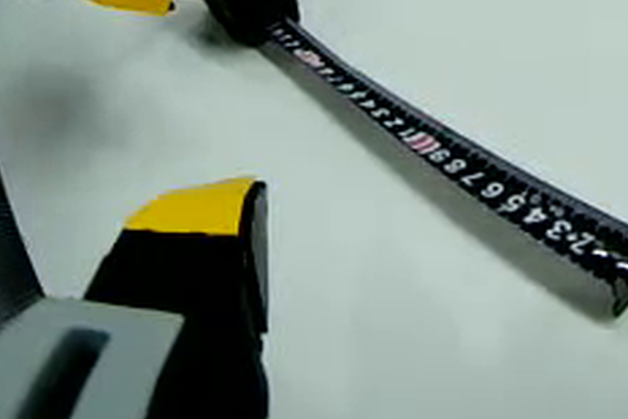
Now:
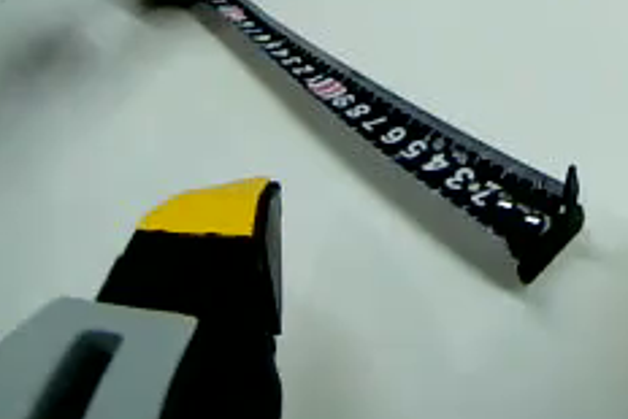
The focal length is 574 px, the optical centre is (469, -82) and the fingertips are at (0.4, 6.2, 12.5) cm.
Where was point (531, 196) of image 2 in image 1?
[623, 245]
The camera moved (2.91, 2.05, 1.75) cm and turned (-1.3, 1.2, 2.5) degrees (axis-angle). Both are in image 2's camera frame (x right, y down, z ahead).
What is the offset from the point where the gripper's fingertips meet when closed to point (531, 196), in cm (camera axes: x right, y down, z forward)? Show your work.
In image 1: (623, 245)
Lens distortion: too large to triangulate
Estimated depth ≈ 13.1 cm
Right of the camera ≈ 1.5 cm
Down from the camera ≈ 7.0 cm
From the fingertips = (right, down, depth) − fingertips = (1.5, 7.0, 13.1) − (0.4, 6.2, 12.5) = (1.1, 0.8, 0.6) cm
Between the fingers? maybe
